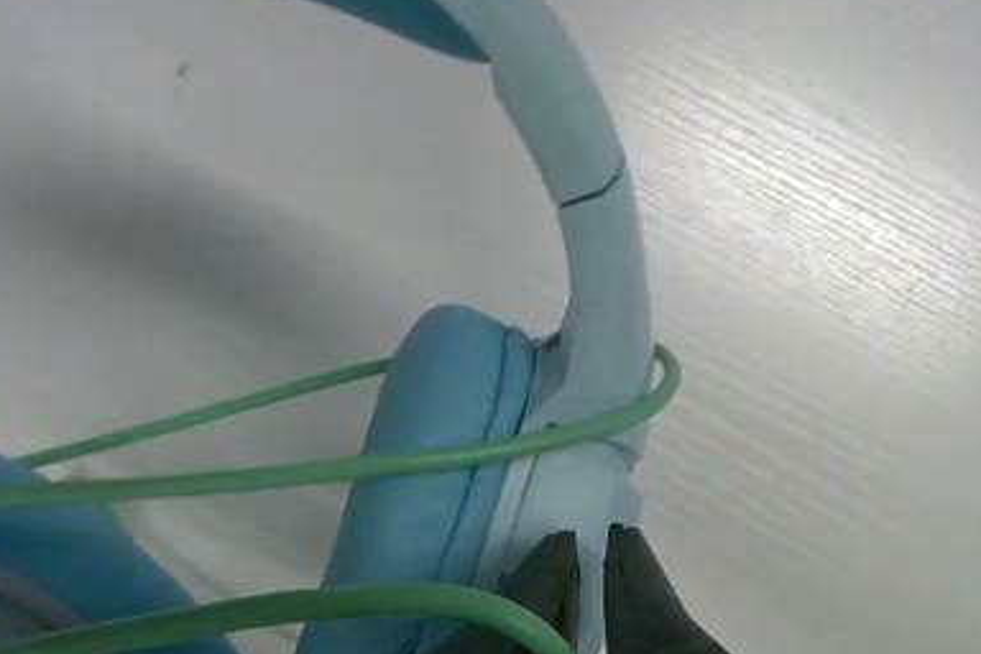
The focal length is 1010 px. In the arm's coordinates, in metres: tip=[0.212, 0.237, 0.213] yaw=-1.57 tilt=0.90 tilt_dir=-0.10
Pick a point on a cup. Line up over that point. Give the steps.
Cup: at (433, 494)
Spot straight below the gripper: (545, 490)
Gap right in the picture ≈ -0.023 m
Gap up in the picture ≈ 0.009 m
Picture right, in the arm's axes = (cos(yaw), sin(yaw)) = (cos(-1.57), sin(-1.57)) = (0.001, -1.000)
Picture up, in the arm's axes = (-sin(yaw), cos(yaw)) = (1.000, 0.001)
Move = gap right · picture right + gap up · picture up = -0.023 · (0.001, -1.000) + 0.009 · (1.000, 0.001) = (0.009, 0.023) m
Target = tip + move = (0.212, 0.237) + (0.009, 0.023) = (0.221, 0.260) m
Length of the move = √(0.009² + 0.023²) = 0.025 m
Lined up before the move (within 0.02 m)? 0.025 ≥ 0.02, so no
